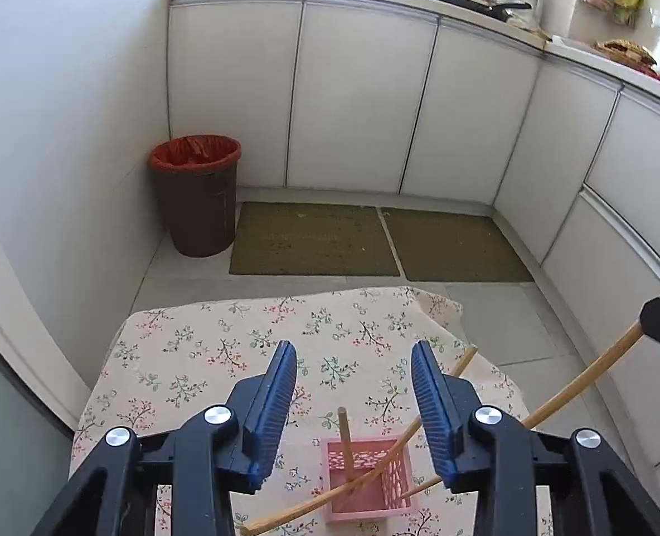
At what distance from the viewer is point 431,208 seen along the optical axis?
128.9 centimetres

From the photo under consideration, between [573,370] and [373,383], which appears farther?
[573,370]

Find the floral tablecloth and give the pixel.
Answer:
(246, 349)

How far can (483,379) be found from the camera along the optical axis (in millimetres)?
452

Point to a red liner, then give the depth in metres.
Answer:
[198,151], 0.956 metres

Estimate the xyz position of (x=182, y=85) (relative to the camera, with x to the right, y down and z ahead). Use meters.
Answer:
(-0.465, -0.556, 0.883)

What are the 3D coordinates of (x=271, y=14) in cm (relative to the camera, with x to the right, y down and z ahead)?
(-18.2, -71.4, 77.0)

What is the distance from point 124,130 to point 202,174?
0.780ft

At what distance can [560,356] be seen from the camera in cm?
81.2

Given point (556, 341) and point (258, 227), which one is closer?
point (556, 341)

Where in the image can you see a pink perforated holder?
(368, 482)

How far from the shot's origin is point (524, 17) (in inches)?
38.60

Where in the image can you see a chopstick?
[345,438]

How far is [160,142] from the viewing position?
0.924 metres

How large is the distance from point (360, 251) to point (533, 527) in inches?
41.18

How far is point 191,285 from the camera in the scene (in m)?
0.900

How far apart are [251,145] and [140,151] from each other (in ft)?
1.233

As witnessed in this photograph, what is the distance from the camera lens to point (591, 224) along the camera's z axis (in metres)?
0.746

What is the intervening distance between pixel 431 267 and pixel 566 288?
1.447ft

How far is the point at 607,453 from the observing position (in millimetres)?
53
